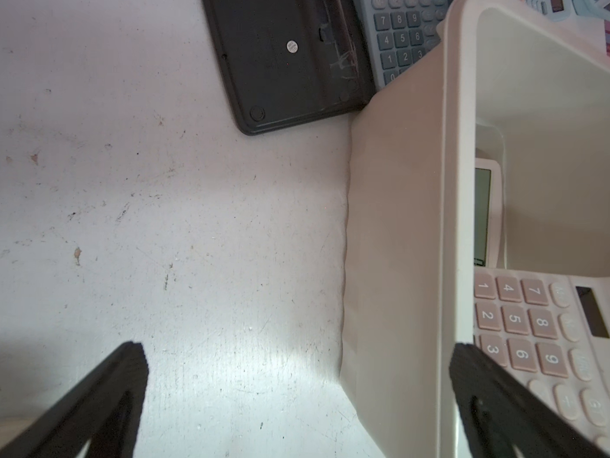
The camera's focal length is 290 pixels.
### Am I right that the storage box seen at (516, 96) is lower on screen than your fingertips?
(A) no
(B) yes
A

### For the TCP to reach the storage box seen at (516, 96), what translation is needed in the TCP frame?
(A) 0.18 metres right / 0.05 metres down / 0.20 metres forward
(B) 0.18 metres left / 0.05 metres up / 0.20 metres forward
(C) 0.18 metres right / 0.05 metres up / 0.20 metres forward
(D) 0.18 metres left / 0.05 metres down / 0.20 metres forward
C

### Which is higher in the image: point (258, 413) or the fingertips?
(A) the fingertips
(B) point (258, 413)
A

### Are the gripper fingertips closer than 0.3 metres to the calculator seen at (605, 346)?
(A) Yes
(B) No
A

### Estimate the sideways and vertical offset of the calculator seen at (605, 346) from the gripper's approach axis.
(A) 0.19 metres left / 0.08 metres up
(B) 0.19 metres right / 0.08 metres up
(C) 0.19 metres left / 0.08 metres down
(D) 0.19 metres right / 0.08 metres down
D

